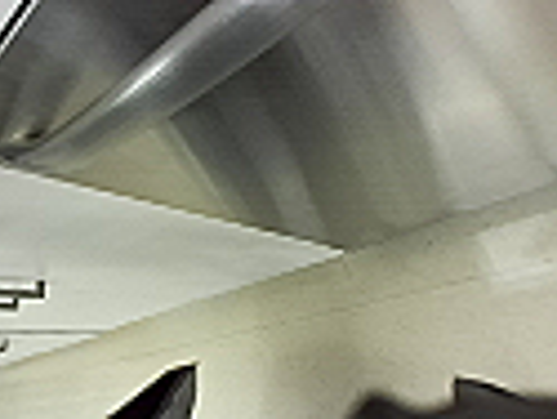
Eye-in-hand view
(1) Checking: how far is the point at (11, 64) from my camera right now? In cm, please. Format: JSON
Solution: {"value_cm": 23.1}
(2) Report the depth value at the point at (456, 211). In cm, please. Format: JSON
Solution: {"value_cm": 72.4}
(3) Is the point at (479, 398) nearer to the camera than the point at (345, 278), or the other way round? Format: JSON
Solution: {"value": "point at (479, 398)"}
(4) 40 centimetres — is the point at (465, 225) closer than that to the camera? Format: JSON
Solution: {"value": false}
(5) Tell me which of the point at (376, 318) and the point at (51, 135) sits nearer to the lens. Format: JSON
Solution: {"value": "point at (51, 135)"}
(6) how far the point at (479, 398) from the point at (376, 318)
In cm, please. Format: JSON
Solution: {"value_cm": 82.2}
